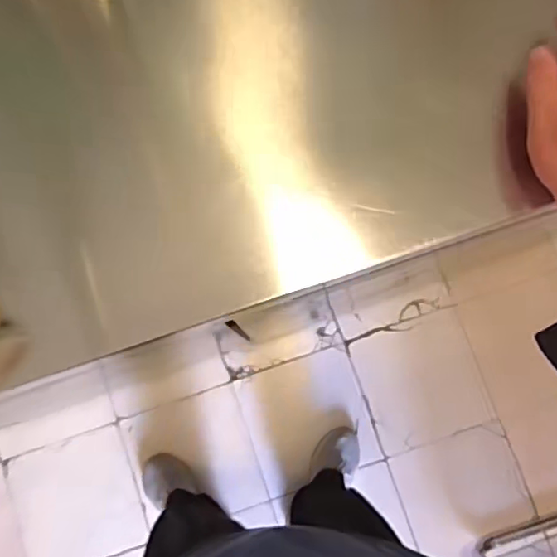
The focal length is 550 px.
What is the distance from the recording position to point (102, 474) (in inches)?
56.67

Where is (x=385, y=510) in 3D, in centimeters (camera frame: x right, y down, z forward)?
(26.6, 58.0, 139.4)

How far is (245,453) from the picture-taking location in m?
1.436

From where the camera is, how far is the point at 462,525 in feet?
4.574

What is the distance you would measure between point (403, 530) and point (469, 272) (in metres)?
0.672

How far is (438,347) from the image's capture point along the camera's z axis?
1.475 meters

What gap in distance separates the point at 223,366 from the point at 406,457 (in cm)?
52.6

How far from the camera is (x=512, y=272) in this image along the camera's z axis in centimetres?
143.0

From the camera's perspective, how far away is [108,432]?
1.440m

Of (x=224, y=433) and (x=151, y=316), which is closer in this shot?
(x=151, y=316)

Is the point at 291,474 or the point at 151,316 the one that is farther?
the point at 291,474

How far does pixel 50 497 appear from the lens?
1.436 m

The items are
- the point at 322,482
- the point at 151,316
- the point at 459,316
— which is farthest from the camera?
the point at 459,316

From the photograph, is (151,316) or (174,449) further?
(174,449)

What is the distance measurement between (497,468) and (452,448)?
12.2 cm

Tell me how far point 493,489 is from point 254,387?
2.191 feet

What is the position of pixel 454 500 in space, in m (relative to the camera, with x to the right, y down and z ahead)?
(0.454, 0.573, 1.441)

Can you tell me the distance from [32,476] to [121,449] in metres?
0.243

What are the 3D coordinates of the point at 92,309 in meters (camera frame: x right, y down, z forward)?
(-0.307, 0.052, 0.909)

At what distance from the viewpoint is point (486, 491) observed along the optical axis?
4.722 feet

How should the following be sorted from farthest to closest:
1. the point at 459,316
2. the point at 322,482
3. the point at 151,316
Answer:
the point at 459,316 > the point at 322,482 > the point at 151,316

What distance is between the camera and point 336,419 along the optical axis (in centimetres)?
145.3

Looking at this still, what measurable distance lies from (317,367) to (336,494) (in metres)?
0.312
